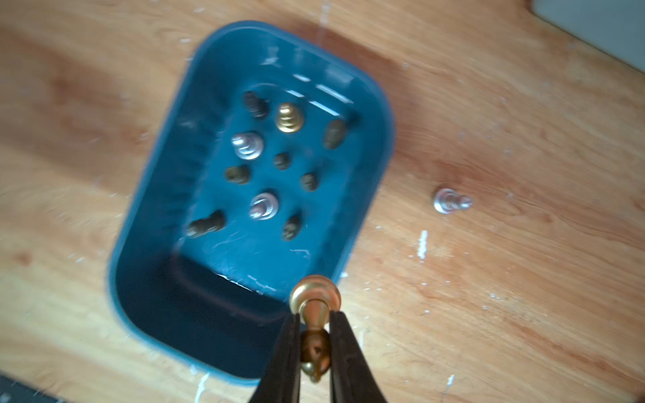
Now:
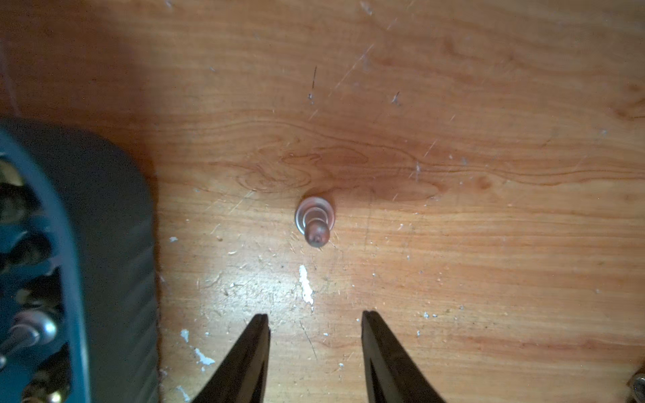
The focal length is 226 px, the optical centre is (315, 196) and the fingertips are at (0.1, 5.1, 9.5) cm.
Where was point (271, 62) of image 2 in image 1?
[446, 109]
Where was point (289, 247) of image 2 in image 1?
[420, 215]
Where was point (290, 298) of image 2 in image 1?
[410, 249]
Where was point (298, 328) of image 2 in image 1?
[407, 273]
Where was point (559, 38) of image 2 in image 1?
[604, 150]
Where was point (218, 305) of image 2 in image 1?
[363, 237]
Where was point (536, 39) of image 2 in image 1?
[592, 146]
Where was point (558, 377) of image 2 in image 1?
[575, 384]
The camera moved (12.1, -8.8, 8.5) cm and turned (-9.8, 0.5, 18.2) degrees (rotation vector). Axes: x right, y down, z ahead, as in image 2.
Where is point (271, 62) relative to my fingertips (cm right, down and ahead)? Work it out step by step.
In image 1: (446, 109)
Lens distortion: small
With the camera's turn undone = (446, 109) rotated by (9.8, -0.5, -18.2) degrees = (413, 20)
Disparity in x = 413 − 271 = 142 px
Pixels from centre = 413 − 315 = 98 px
Depth = (focal length × move right − pixels from centre × move ahead) / disparity = (226 × 12.1 − 98 × 8.5) / 142 = (2734.6 − 833) / 142 = 1901.6 / 142 = 13.4 cm
Right of the camera ≈ -2.6 cm
Down from the camera ≈ -7.4 cm
Offset = (right, down, depth) − fingertips = (-2.6, -7.4, 13.4) − (0.1, 5.1, 9.5) = (-2.7, -12.5, 3.9) cm
Is that point where the fingertips would close? no
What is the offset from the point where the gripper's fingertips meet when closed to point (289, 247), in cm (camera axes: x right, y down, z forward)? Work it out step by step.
In image 1: (420, 215)
Lens distortion: small
With the camera's turn undone = (420, 215) rotated by (9.8, -0.5, -18.2) degrees = (414, 143)
Disparity in x = 414 − 289 = 125 px
Pixels from centre = 414 − 315 = 99 px
Depth = (focal length × move right − pixels from centre × move ahead) / disparity = (226 × 12.1 − 99 × 8.5) / 125 = (2734.6 − 841.5) / 125 = 1893.1 / 125 = 15.1 cm
Right of the camera ≈ -1.8 cm
Down from the camera ≈ 3.2 cm
Offset = (right, down, depth) − fingertips = (-1.8, 3.2, 15.1) − (0.1, 5.1, 9.5) = (-1.9, -1.9, 5.6) cm
Is that point where the fingertips would close? no
